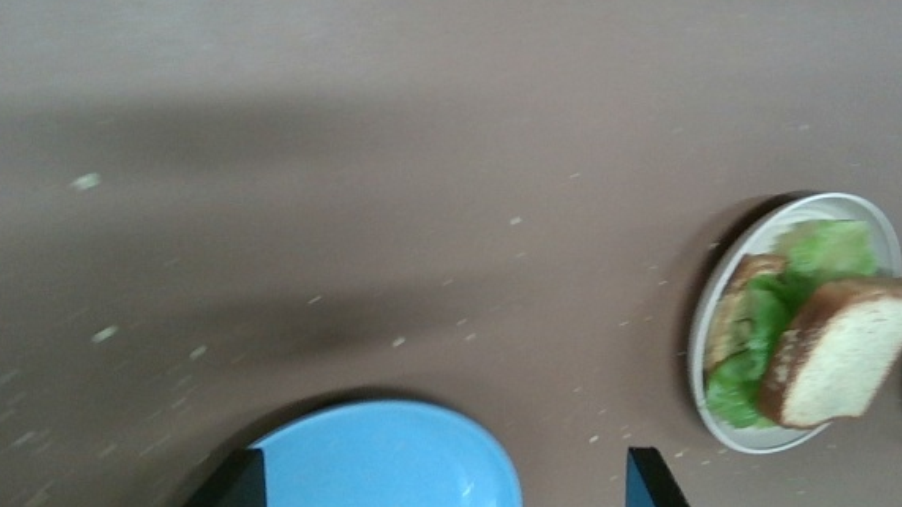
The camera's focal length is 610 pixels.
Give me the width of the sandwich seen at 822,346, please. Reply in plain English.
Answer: 11.7cm wide.
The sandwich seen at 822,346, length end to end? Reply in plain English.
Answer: Maybe 16.7cm.
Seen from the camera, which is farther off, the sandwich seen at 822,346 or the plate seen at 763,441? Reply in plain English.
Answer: The plate is farther.
